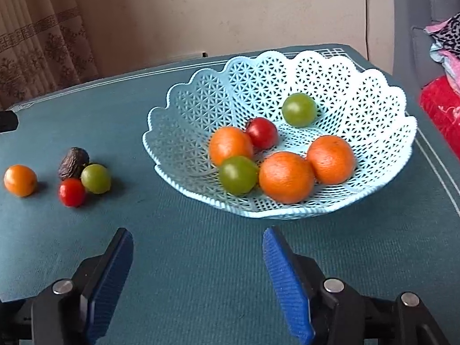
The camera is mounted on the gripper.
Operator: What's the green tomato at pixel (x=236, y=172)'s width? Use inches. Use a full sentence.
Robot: The real-world width of the green tomato at pixel (x=236, y=172) is close to 1.1 in.
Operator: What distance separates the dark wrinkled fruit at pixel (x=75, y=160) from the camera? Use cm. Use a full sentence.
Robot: Looking through the camera, the dark wrinkled fruit at pixel (x=75, y=160) is about 26.0 cm away.
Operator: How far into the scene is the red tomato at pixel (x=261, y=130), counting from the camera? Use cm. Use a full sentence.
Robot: Measured from the camera, the red tomato at pixel (x=261, y=130) is 23.1 cm away.
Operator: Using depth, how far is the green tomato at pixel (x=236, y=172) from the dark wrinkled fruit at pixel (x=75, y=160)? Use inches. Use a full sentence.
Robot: The straight-line distance between the green tomato at pixel (x=236, y=172) and the dark wrinkled fruit at pixel (x=75, y=160) is 6.5 in.
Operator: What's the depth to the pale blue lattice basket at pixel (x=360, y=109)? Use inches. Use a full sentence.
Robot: From where the picture was taken, the pale blue lattice basket at pixel (x=360, y=109) is about 8.6 in away.
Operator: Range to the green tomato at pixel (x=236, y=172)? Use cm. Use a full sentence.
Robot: The green tomato at pixel (x=236, y=172) is at a depth of 19.5 cm.
